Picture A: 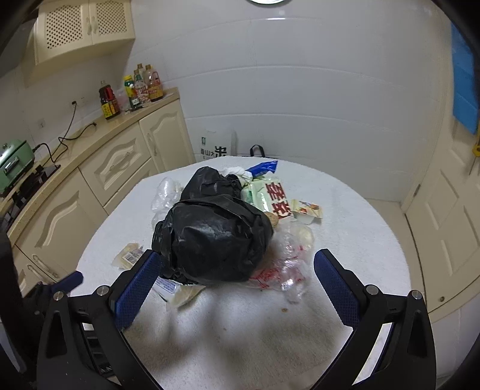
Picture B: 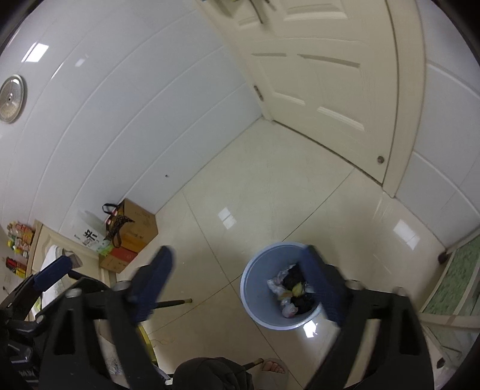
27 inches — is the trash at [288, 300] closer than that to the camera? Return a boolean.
True
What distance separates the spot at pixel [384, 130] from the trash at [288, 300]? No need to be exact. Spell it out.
Twenty-five inches
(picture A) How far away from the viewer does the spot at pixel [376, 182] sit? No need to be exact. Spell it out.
Forty-one inches
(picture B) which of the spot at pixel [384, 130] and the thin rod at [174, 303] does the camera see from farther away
The thin rod at [174, 303]
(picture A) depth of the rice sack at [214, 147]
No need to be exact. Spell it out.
Forty-four inches
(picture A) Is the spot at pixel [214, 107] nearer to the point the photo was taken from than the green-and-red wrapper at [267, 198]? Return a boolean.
False
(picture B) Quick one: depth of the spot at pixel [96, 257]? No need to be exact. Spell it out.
Forty-four inches
